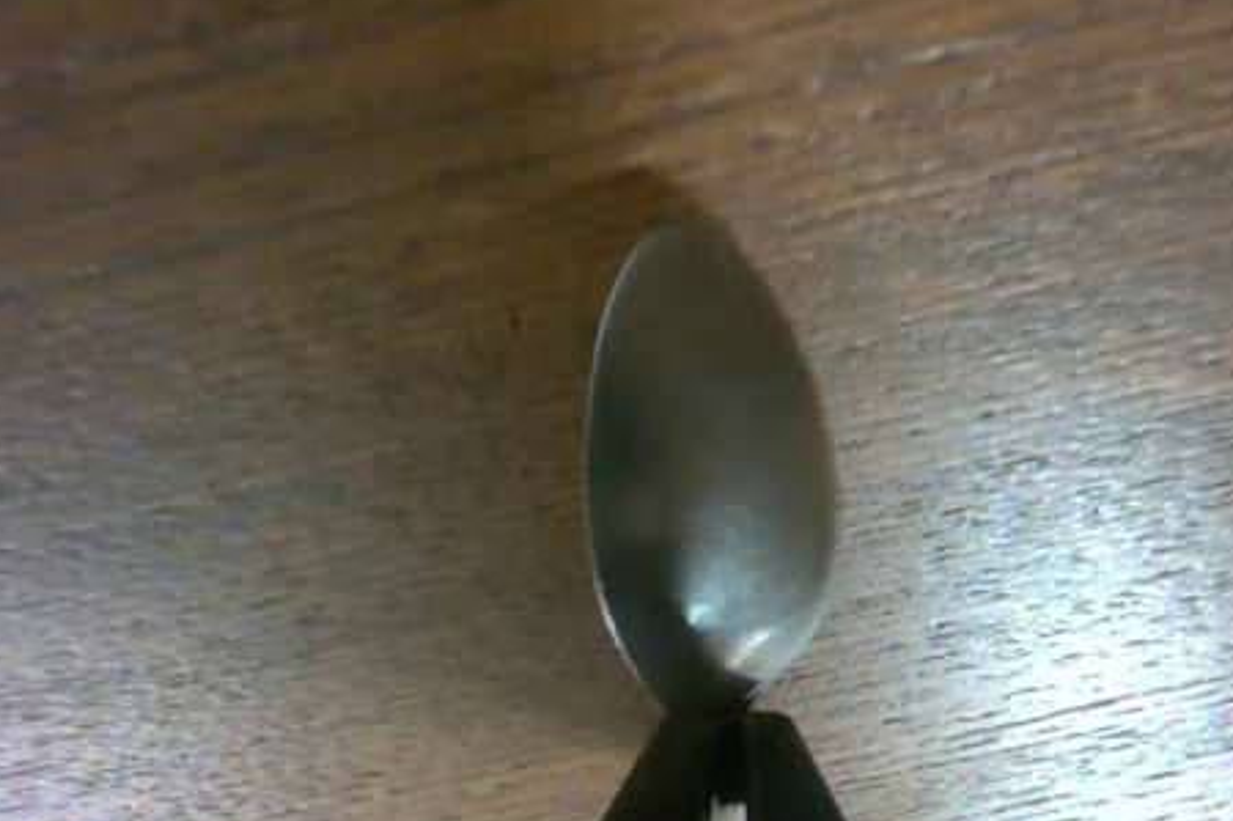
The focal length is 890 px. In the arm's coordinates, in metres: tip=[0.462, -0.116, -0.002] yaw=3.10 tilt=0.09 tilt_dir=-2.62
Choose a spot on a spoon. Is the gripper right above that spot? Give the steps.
Spoon: pixel (665, 523)
Spot straight below the gripper: (712, 717)
Error right in the image ≈ -0.005 m
Error up in the image ≈ 0.028 m
Image right, in the arm's axes = (cos(yaw), sin(yaw)) = (cos(3.10), sin(3.10)) = (-0.999, 0.042)
Image up, in the arm's axes = (-sin(yaw), cos(yaw)) = (-0.042, -0.999)
Move = error right × image right + error up × image up = -0.005 × (-0.999, 0.042) + 0.028 × (-0.042, -0.999) = (0.004, -0.028) m
Goal = tip + move = (0.462, -0.116) + (0.004, -0.028) = (0.466, -0.144) m
Length of the move = √(0.004² + (-0.028)²) = 0.028 m
Lined up (within 0.02 m)? 0.028 ≥ 0.02, so no
